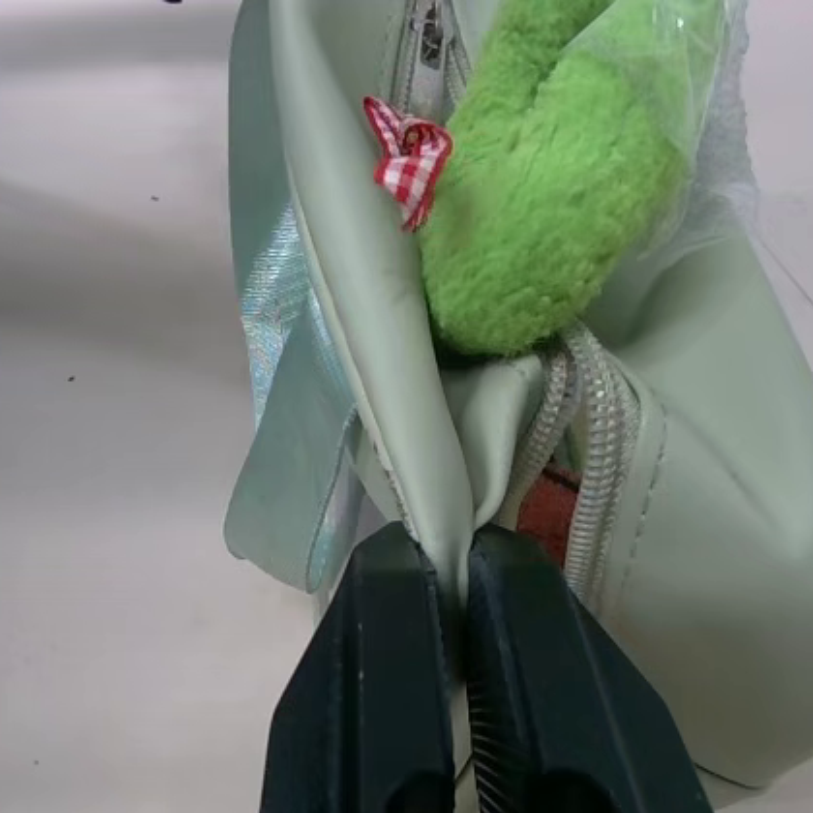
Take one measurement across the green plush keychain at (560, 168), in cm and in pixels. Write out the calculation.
Physical size ≈ 3.0 cm
Edges: (454, 140), (678, 200)
Size in the image = √((678 - 454)² + (200 - 140)²) = 232 px
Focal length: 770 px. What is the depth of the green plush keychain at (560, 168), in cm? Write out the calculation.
Distance = focal length · physical size / size in the image = 770 · 3.0 / 232 = 10.0 cm
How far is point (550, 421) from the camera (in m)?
0.099
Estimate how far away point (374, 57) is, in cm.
11.6
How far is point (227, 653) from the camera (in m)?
0.226
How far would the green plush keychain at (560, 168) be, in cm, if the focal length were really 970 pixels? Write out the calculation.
Distance = focal length · physical size / size in the image = 970 · 3.0 / 232 = 12.5 cm
